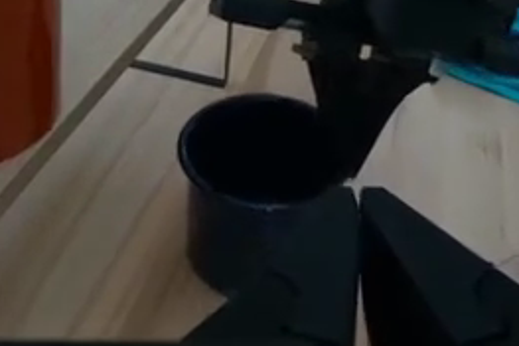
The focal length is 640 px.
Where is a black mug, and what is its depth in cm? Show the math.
Location: (257, 163)
Endpoints: (187, 235), (307, 104)
Size in pixels = sqrt((307 - 187)**2 + (235 - 104)**2) = 178 px
Physical size ~ 10.6 cm
Depth = focal length * physical size / size in pixels = 640 * 10.6 / 178 = 38.1 cm
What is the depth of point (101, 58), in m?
0.327
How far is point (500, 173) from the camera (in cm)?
53.2
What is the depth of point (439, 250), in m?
0.079
